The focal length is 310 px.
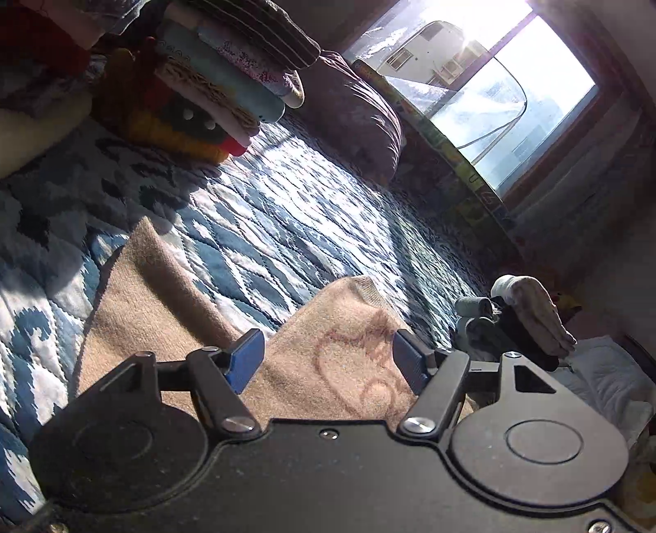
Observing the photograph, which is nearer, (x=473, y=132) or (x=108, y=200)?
(x=108, y=200)

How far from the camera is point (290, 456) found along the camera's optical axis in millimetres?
49

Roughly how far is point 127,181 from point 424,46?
181.1cm

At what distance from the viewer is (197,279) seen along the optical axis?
8.83 inches

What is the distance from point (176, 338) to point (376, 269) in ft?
1.273

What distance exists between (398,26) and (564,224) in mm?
1565

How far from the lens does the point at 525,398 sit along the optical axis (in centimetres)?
5.9

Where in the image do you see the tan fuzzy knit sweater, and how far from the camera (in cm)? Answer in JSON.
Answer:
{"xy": [328, 369], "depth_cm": 24.6}

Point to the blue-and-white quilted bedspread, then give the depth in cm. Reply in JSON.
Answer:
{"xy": [263, 222], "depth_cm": 35.8}

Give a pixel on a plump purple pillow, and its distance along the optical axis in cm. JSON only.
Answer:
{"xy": [361, 119], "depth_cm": 108.8}

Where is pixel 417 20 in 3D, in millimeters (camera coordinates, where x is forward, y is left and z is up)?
(1322, -524, 1445)

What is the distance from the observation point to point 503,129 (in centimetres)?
142.5

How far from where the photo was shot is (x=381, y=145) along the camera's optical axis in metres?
1.155

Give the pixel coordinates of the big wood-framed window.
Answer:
[488, 94]

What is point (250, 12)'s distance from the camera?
0.735 feet

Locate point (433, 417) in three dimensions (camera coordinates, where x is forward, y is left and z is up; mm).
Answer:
(60, -24, -35)

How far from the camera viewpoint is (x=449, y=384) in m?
0.078

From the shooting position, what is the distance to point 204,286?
0.224 m

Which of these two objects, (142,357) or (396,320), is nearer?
(142,357)

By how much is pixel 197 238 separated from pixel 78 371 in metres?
0.164

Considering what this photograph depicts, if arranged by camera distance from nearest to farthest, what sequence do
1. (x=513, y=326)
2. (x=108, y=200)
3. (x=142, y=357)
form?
(x=142, y=357) < (x=108, y=200) < (x=513, y=326)
